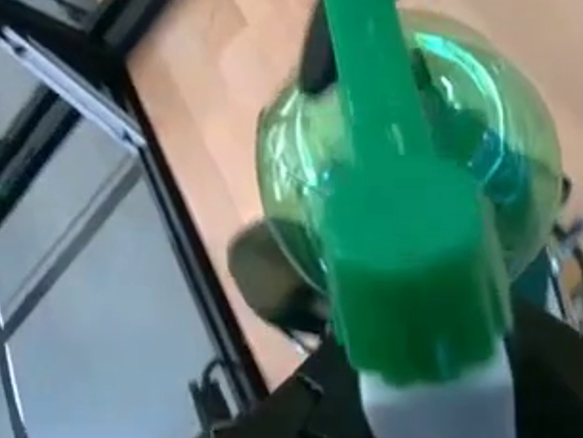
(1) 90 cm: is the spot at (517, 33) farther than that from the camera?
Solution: No
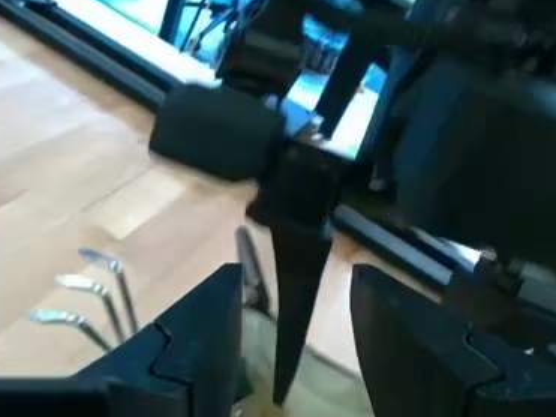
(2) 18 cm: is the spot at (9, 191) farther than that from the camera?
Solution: Yes
